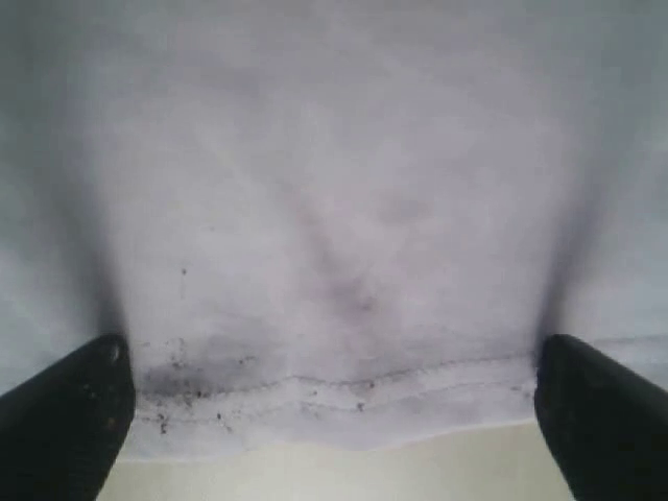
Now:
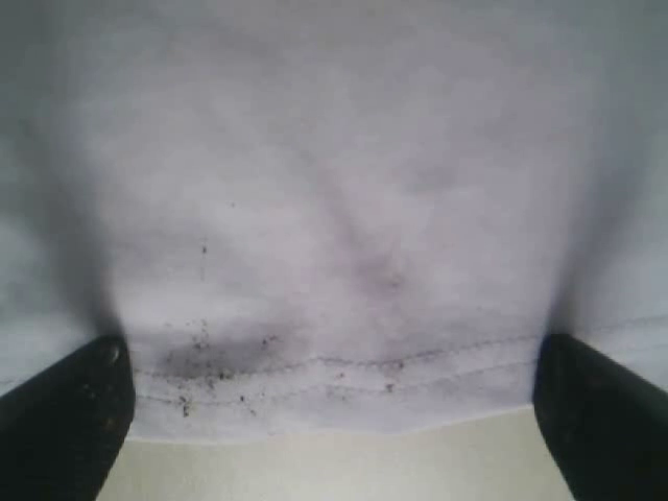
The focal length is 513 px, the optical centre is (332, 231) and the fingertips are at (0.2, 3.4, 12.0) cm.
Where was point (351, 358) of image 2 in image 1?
[324, 378]
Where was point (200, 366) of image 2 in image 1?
[179, 384]
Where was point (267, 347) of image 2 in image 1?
[244, 366]
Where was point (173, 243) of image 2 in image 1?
[153, 264]
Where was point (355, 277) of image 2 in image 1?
[329, 300]
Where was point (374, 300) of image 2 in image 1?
[346, 322]
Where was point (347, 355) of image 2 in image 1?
[320, 374]
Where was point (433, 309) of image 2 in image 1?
[405, 330]
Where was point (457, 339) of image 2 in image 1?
[425, 359]
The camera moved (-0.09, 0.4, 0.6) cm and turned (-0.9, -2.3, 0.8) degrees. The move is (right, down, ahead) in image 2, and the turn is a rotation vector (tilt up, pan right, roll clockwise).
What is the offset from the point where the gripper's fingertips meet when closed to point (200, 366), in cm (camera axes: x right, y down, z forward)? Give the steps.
In image 1: (179, 384)
Lens distortion: small, but the point shifts too little to triangulate reliably
Depth by eye ~ 12.3 cm
Right of the camera = (x - centre x) * depth / focal length = (200 - 332) * 12.3 / 513 = -3.2 cm
Down from the camera = (y - centre y) * depth / focal length = (366 - 231) * 12.3 / 513 = 3.2 cm
Offset = (right, down, depth) - fingertips = (-3.2, 3.2, 12.3) - (0.2, 3.4, 12.0) = (-3.4, -0.2, 0.3) cm
Would closing now pinch that exact spot? maybe
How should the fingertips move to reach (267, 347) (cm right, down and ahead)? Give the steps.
In image 1: (244, 366)
Lens distortion: small
Without the rotation = (244, 366) rotated by (0.9, 2.3, -0.8) degrees = (267, 358)
Parallax in y = 358 - 347 = 11 px
Pixels from centre = 358 - 231 = 127 px
Depth = (focal length * move down - pixels from centre * move ahead) / parallax = (513 * 0.4 - 127 * 0.6) / 11 = (205.2 - 76.2) / 11 = 129 / 11 = 11.7 cm
Right of the camera = (x - centre x) * depth / focal length = (267 - 332) * 11.7 / 513 = -1.5 cm
Down from the camera = (y - centre y) * depth / focal length = (347 - 231) * 11.7 / 513 = 2.6 cm
Offset = (right, down, depth) - fingertips = (-1.5, 2.6, 11.7) - (0.2, 3.4, 12.0) = (-1.7, -0.8, -0.3) cm
Would closing now pinch that exact spot? yes
